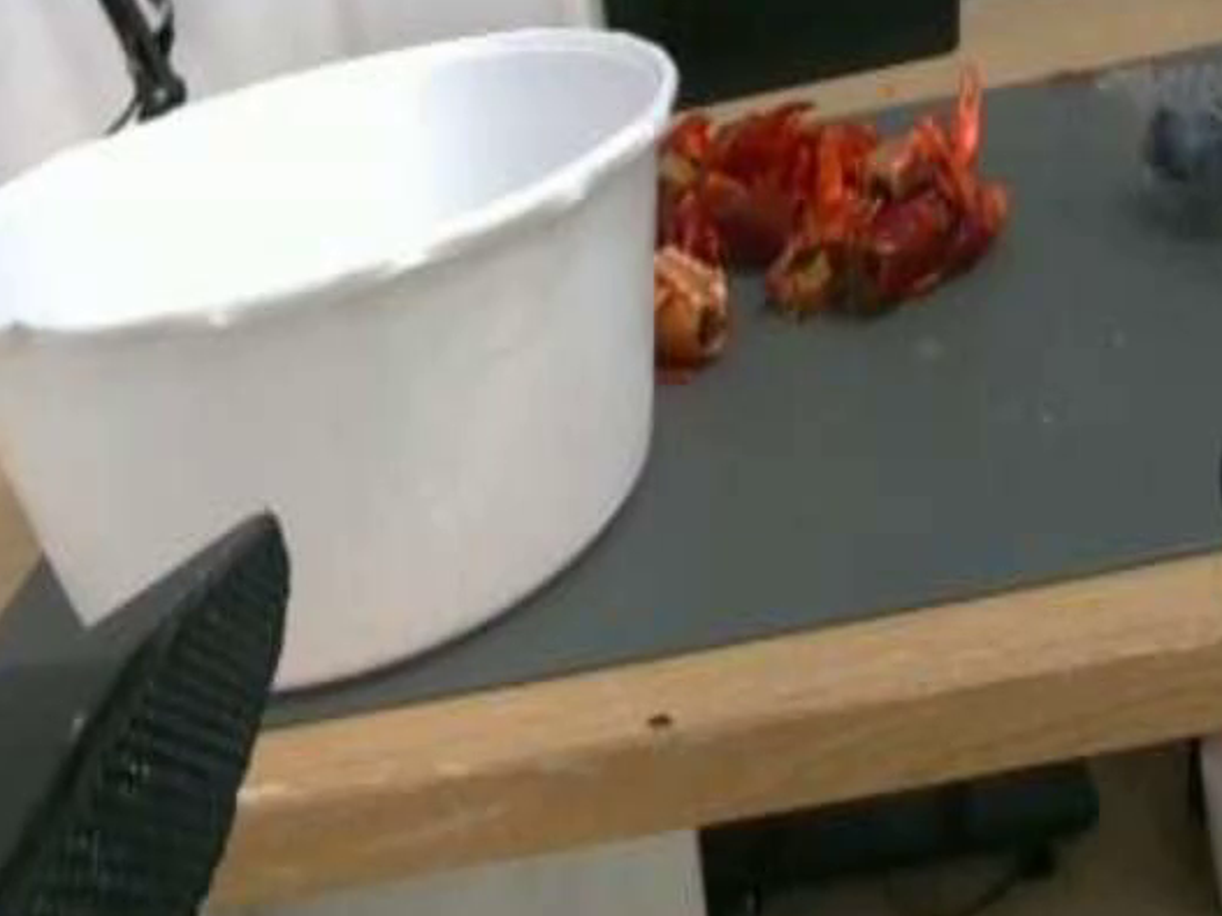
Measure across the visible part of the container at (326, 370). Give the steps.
True size ≈ 17.3 cm
Endpoints: (13, 483), (650, 255)
Size in the image = √((650 − 13)² + (483 − 255)²) = 677 px
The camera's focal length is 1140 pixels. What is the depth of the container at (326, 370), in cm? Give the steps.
Depth = focal length × true size ÷ size in the image = 1140 × 17.3 ÷ 677 = 29.1 cm
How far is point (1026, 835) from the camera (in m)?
1.227
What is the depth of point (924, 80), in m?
0.699
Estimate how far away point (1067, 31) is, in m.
0.744
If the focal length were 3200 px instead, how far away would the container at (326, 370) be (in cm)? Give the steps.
Depth = focal length × true size ÷ size in the image = 3200 × 17.3 ÷ 677 = 81.8 cm
